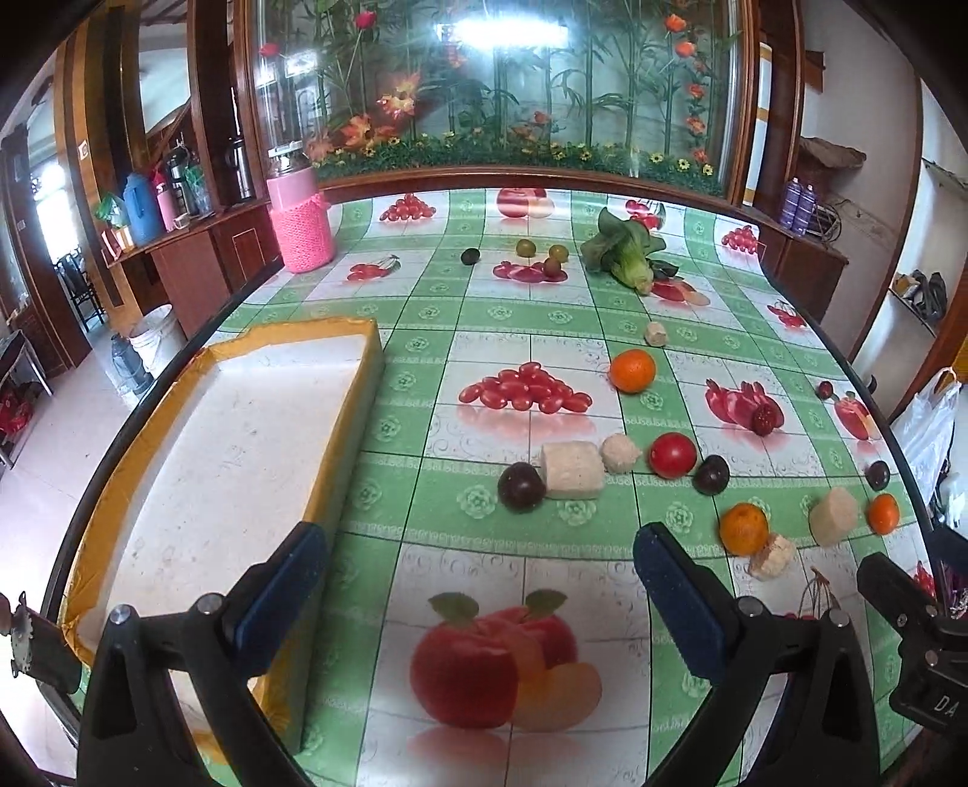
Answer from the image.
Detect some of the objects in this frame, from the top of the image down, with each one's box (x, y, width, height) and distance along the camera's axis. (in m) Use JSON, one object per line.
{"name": "pink bottle", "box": [267, 143, 69, 130], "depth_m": 0.382}
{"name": "green leafy vegetable", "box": [580, 208, 98, 87], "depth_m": 0.382}
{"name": "white foam box", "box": [60, 318, 324, 441], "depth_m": 0.249}
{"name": "beige crumbly chunk", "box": [644, 321, 23, 26], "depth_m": 0.301}
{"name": "orange fruit", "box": [609, 349, 47, 45], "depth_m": 0.252}
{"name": "red tomato", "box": [480, 389, 28, 21], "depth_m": 0.269}
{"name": "red tomato", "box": [539, 395, 25, 19], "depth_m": 0.264}
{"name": "red tomato", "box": [648, 432, 50, 47], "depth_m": 0.205}
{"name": "beige crumbly chunk", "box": [600, 433, 42, 41], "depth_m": 0.214}
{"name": "beige crumbly chunk", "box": [540, 441, 65, 58], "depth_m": 0.194}
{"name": "orange fruit", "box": [719, 502, 50, 54], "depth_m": 0.163}
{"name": "beige crumbly chunk", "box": [748, 533, 48, 48], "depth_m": 0.149}

